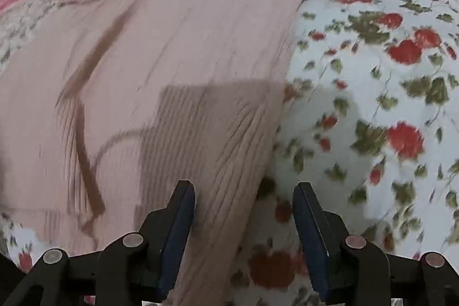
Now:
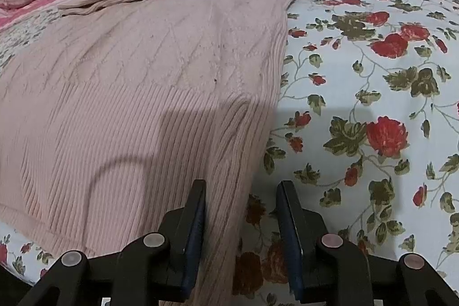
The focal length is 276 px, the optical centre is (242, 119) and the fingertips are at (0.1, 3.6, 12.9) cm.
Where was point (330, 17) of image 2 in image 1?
[346, 18]
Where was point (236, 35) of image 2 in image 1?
[248, 32]
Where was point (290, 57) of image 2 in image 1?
[311, 62]
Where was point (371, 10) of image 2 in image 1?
[383, 10]
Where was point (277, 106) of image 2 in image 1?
[302, 109]
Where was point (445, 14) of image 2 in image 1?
[453, 16]
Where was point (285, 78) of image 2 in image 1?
[309, 83]
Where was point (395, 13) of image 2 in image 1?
[407, 15]
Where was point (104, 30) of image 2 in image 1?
[105, 22]
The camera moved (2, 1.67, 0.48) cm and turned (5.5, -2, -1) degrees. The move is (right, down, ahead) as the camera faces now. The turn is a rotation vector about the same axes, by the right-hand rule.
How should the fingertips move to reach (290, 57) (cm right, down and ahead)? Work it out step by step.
Match in image 1: (311, 62)
Lens distortion: small
Without the rotation = (311, 62) rotated by (-5.5, 2, 1) degrees = (321, 90)
Shift in y = 90 - 57 = 33 px
Pixels from centre = 90 - 119 = -29 px
Depth = (focal length · move down - pixels from centre · move ahead) / shift = (276 · 1.67 - (-29) · 0.48) / 33 = (460.92 - (-13.92)) / 33 = 474.84 / 33 = 14.4 cm
Right of the camera = (x - centre x) · depth / focal length = (290 - 242) · 14.4 / 276 = 2.5 cm
Down from the camera = (y - centre y) · depth / focal length = (57 - 119) · 14.4 / 276 = -3.2 cm
Offset = (right, down, depth) - fingertips = (2.5, -3.2, 14.4) - (0.1, 3.6, 12.9) = (2.4, -6.8, 1.5) cm
Would the fingertips close on that exact spot? no
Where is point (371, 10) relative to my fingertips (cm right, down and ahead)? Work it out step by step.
Match in image 1: (383, 10)
Lens distortion: noticeable, but triangulation still works here
Without the rotation = (383, 10) rotated by (-5.5, 2, 1) degrees = (392, 40)
Shift in y = 40 - 10 = 30 px
Pixels from centre = 40 - 119 = -79 px
Depth = (focal length · move down - pixels from centre · move ahead) / shift = (276 · 1.67 - (-79) · 0.48) / 30 = (460.92 - (-37.92)) / 30 = 498.84 / 30 = 16.6 cm
Right of the camera ≈ 9.0 cm
Down from the camera ≈ -7.5 cm
Offset = (right, down, depth) - fingertips = (9.0, -7.5, 16.6) - (0.1, 3.6, 12.9) = (8.9, -11.1, 3.7) cm
Would the fingertips close on that exact spot? no
